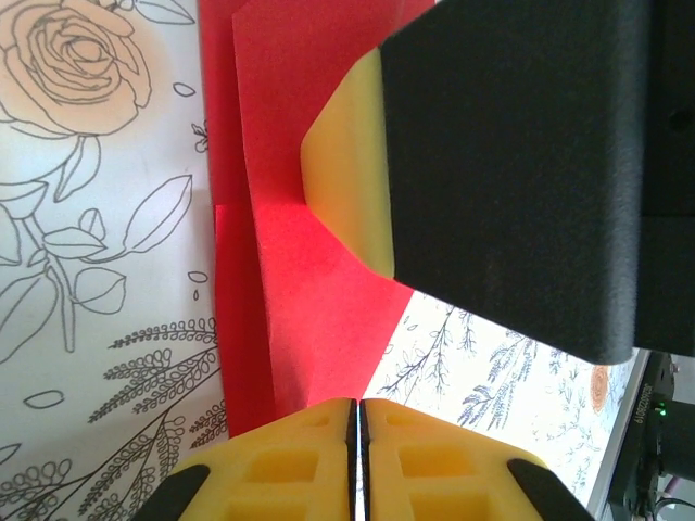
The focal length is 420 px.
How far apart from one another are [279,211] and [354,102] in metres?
0.045

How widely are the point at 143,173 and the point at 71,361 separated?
1.51 inches

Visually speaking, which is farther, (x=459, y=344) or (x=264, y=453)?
(x=459, y=344)

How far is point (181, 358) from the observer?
0.296ft

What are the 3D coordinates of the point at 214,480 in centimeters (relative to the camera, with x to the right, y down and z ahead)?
(-1.9, 3.1, 5.9)

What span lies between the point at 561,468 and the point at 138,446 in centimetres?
24.7

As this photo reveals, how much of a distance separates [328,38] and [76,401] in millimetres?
105

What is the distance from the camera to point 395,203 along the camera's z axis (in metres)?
0.067

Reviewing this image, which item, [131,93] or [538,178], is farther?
[131,93]

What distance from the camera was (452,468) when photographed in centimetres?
6.9

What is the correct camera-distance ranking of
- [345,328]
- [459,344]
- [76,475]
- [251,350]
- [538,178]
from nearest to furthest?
[538,178], [76,475], [251,350], [345,328], [459,344]

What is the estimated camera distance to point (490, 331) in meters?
0.184

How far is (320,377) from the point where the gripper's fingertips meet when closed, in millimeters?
26

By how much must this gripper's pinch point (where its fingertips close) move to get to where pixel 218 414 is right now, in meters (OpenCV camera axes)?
(-0.032, 0.001, 0.002)

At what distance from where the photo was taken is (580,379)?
0.877ft

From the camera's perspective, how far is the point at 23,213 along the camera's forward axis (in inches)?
2.81

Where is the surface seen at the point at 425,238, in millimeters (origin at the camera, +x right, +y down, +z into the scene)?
(11, -4, 66)

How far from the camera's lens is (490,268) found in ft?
0.202

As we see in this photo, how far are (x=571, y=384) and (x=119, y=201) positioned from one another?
10.43 inches

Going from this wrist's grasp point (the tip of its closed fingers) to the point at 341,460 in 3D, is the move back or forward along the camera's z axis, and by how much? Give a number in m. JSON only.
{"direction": "back", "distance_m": 0.030}

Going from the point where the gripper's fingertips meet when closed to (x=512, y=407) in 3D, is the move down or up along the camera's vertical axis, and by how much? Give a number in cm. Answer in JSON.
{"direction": "down", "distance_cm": 3.5}

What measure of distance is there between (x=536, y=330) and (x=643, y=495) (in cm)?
38.0

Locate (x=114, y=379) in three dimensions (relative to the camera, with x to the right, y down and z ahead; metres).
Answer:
(-0.046, 0.023, 0.081)

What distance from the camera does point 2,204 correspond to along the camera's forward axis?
0.069m

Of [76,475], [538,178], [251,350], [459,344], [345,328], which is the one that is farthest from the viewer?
[459,344]

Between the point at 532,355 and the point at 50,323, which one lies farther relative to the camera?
the point at 532,355

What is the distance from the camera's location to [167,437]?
3.46 inches
